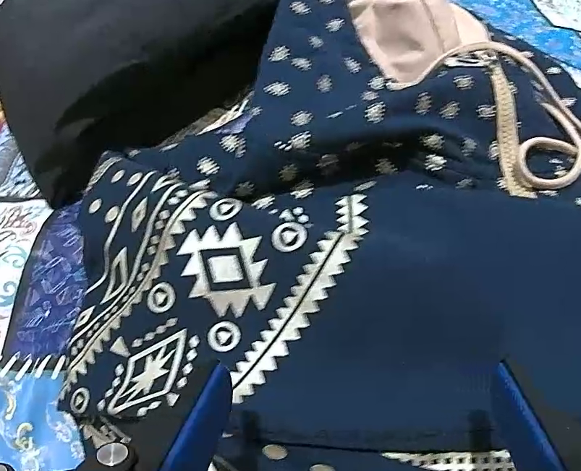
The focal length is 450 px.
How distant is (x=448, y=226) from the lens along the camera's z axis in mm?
189

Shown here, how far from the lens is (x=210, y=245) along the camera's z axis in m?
0.173

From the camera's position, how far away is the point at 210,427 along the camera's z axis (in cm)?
9.8

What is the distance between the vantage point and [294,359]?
0.159 m

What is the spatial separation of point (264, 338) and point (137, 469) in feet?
0.311

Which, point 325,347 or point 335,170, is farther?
point 335,170

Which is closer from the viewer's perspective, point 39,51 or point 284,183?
point 284,183

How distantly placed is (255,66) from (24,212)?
20.1 centimetres

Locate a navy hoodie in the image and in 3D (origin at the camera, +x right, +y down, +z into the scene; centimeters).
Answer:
(433,292), at (5.5, 2.2, 16.5)

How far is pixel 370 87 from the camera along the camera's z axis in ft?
0.849

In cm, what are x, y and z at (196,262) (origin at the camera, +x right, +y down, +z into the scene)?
(-3.7, 1.0, 17.2)

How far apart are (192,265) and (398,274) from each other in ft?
0.264

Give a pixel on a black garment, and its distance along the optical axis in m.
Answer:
[129, 47], 0.253 m

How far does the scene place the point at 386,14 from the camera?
10.84 inches

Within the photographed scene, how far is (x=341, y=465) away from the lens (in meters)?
0.136

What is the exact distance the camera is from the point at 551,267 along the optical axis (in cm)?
17.0

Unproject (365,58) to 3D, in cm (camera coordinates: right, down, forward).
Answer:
(4.5, -11.4, 26.7)

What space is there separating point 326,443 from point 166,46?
0.242 metres

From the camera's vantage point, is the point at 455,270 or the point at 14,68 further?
the point at 14,68
